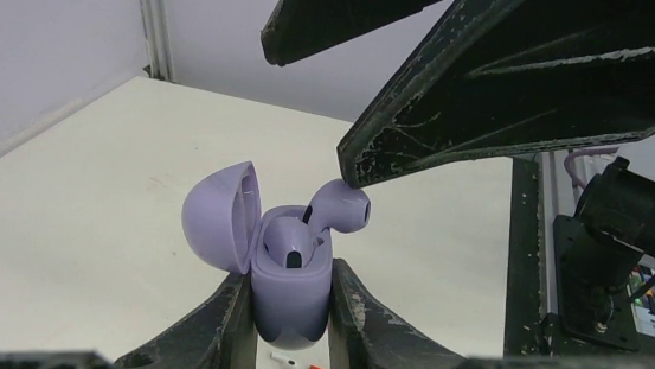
Does the left half of the photo contain less or more of the lavender charging case at 225,226 than the right half?
A: more
B: less
A
Pushing the lavender charging case at 225,226 from its right side in the image, would it travel toward the edge or the middle of the photo?
A: the edge
B: the middle
A
